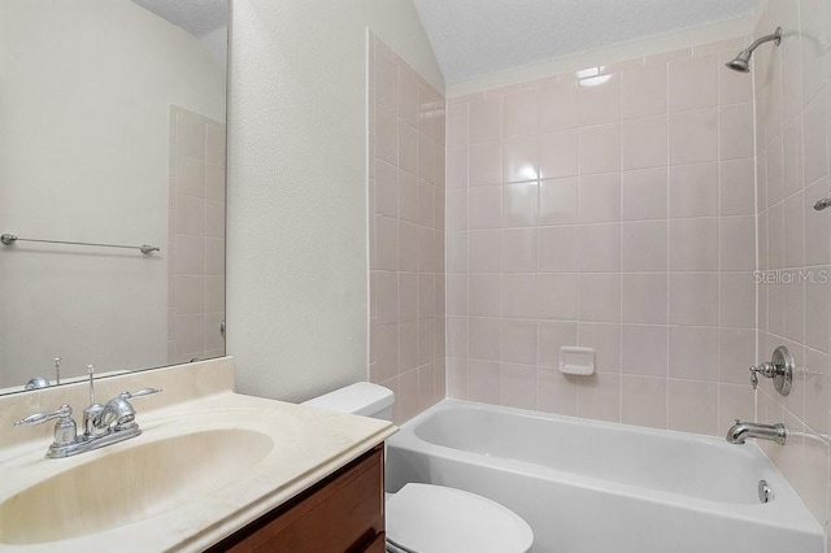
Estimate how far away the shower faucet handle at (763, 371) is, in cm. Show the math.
Opposite edges: (750, 383), (777, 368)
Real size ≈ 11.5 cm
Size in the image = √((777 - 750)² + (383 - 368)²) = 31 px
Focal length ≈ 400 px
Distance = focal length × real size / size in the image = 400 × 11.5 / 31 = 148.4 cm
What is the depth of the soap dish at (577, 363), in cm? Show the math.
Opposite edges: (558, 361), (595, 361)
Real size ≈ 18.8 cm
Size in the image = 595 - 558 = 37 px
Distance = focal length × real size / size in the image = 400 × 18.8 / 37 = 203.2 cm
